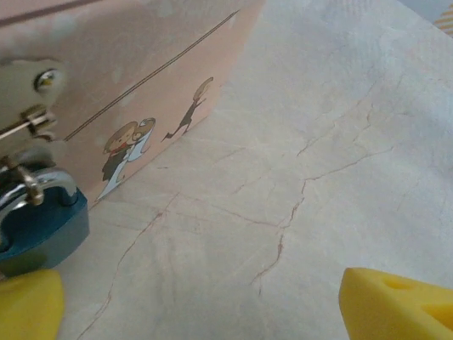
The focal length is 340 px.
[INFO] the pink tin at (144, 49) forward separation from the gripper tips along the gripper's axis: 17 millimetres
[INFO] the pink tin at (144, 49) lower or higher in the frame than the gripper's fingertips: higher
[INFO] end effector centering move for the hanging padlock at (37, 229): 39 millimetres to the left, then 23 millimetres up
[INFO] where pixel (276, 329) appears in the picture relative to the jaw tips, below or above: below
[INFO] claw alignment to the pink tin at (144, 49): 14 millimetres to the left, then 61 millimetres up
